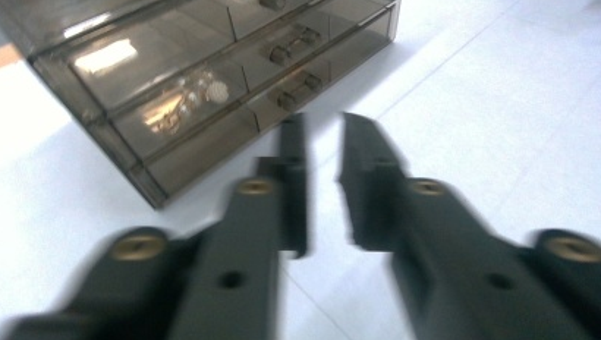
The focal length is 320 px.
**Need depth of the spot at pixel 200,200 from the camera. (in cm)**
19.0

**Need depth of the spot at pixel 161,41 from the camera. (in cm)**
13.8

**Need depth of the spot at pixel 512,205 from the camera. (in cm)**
17.4

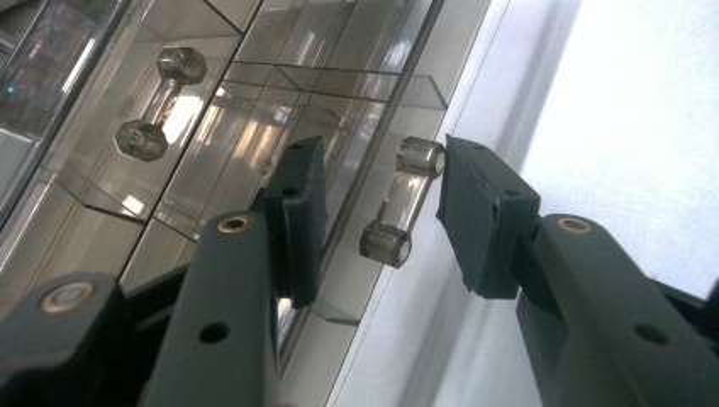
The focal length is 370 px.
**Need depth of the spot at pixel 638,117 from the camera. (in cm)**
11.7

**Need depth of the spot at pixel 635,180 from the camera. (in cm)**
11.2

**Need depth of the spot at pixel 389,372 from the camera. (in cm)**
13.2

